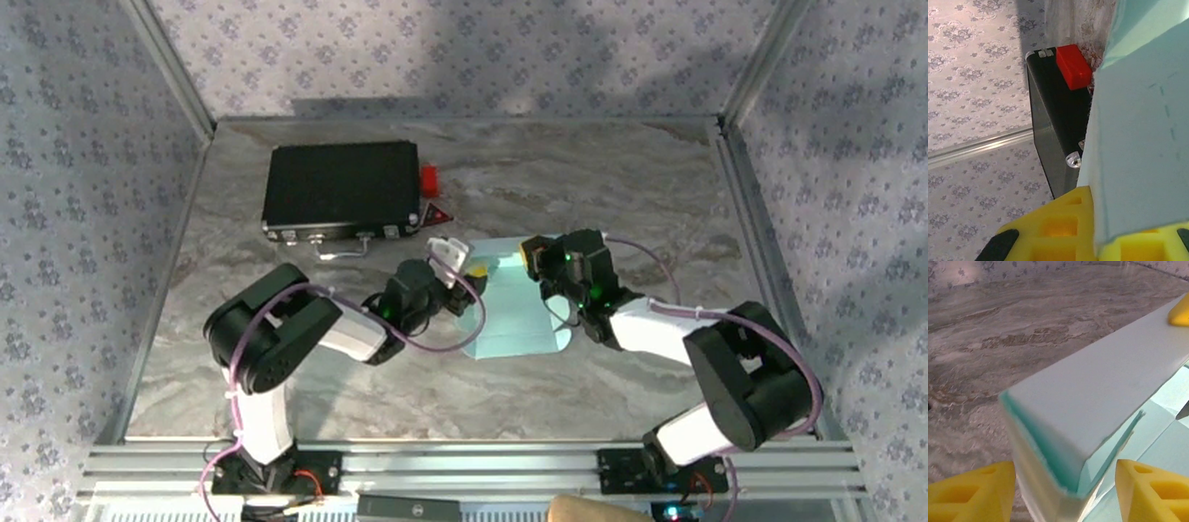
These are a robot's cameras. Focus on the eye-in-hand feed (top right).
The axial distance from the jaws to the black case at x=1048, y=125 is 24.3 cm.
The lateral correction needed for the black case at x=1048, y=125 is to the left.
